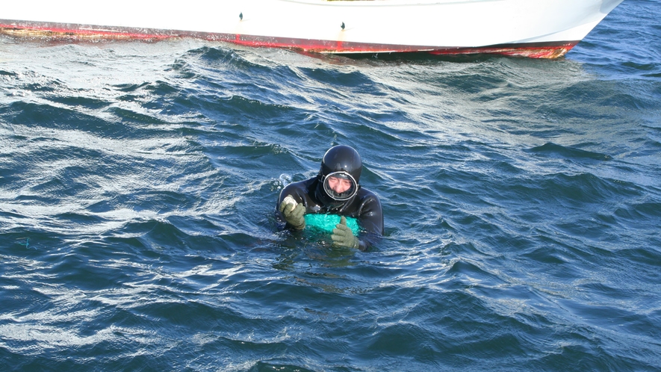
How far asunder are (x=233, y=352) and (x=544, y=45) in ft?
39.0

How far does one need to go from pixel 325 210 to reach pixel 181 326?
2199mm

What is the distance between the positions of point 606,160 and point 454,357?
5.89 m

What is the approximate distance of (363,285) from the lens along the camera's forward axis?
17.9 ft

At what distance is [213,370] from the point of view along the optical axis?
4.09 m

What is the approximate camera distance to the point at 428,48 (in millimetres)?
13820

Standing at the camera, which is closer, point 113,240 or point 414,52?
point 113,240

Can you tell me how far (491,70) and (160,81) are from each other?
21.3 ft

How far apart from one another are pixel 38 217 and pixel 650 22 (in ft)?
56.4

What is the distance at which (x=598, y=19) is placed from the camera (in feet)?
46.9

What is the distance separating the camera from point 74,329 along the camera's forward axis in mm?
4387

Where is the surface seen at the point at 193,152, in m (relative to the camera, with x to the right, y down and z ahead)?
(-1.66, -0.40, 8.17)

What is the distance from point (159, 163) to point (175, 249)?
2.19m

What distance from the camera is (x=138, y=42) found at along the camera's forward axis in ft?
41.9

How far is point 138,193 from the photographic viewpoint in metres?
6.93

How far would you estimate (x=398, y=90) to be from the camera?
11.9m

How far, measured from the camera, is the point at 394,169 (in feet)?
28.5

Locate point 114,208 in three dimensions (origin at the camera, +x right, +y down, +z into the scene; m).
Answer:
(-2.07, 0.22, 6.49)

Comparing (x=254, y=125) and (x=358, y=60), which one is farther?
(x=358, y=60)

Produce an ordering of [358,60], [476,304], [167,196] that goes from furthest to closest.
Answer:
1. [358,60]
2. [167,196]
3. [476,304]

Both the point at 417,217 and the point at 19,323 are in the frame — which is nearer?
the point at 19,323

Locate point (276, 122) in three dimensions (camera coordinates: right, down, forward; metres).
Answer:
(-0.77, -0.91, 9.69)

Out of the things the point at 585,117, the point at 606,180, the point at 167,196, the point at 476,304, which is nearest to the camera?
the point at 476,304
